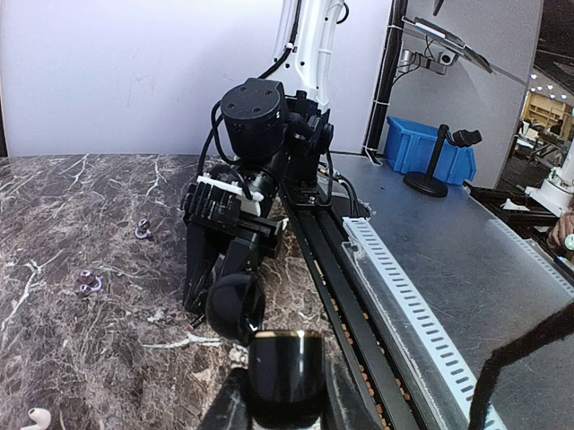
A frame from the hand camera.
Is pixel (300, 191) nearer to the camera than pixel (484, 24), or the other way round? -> pixel (300, 191)
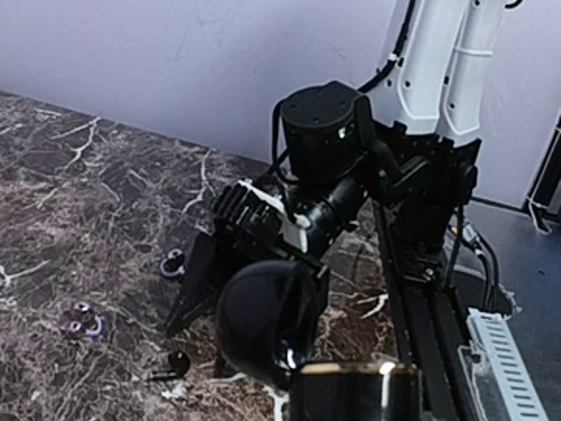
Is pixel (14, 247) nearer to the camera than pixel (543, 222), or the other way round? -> pixel (14, 247)
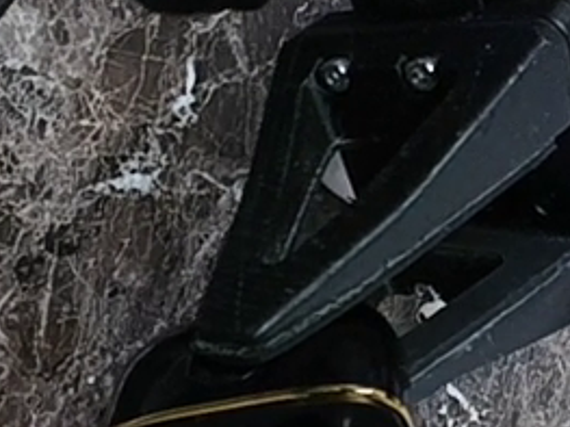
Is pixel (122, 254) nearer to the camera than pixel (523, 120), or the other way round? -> pixel (523, 120)
